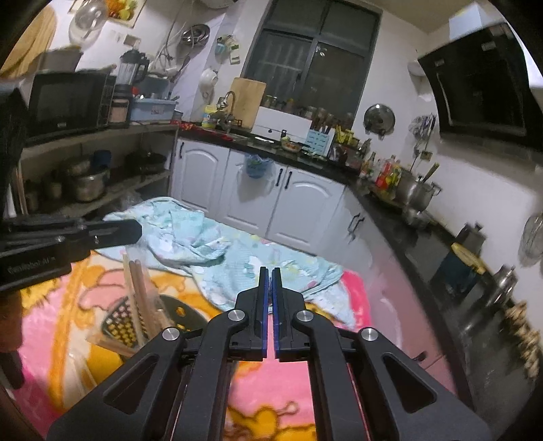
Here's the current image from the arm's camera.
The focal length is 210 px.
What is the distance between the spot at column 428, row 99 and the spot at column 166, row 132, measured point to point (cm)?
Answer:
220.0 cm.
the spot at column 218, row 340 further from lens than the spot at column 166, row 132
Yes or no?
Answer:
No.
How much distance separates the camera from the spot at column 117, row 330 (cm)?
Answer:
19.3 cm.
depth from camera for the spot at column 272, row 182
(in cm)
Answer:
139.2 cm.
